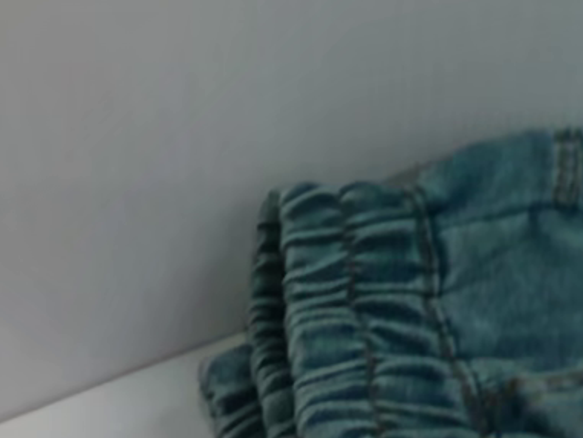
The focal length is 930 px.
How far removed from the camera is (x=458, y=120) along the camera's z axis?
29.7cm

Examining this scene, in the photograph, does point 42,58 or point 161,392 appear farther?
point 161,392

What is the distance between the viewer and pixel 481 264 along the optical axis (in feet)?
0.94

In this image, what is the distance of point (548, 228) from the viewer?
30.1 centimetres

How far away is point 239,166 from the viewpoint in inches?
10.59

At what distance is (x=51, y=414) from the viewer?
0.976 feet

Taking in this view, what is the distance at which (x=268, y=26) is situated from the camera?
24.3cm

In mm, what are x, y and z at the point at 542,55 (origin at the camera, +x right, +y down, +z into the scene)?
(77, -50, 295)

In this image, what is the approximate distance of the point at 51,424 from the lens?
29.5 cm

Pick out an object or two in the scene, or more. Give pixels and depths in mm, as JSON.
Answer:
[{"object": "grey wall", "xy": [152, 68], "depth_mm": 235}]

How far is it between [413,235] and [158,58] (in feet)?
0.31

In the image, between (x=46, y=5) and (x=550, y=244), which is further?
(x=550, y=244)

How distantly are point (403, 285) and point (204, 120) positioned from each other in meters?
0.07

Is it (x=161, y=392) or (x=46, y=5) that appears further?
(x=161, y=392)

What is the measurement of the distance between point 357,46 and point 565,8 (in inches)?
2.75

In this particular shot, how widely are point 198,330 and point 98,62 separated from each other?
0.11 m

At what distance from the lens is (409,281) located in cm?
27.3

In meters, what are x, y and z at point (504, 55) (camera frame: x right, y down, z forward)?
(0.064, -0.049, 0.287)
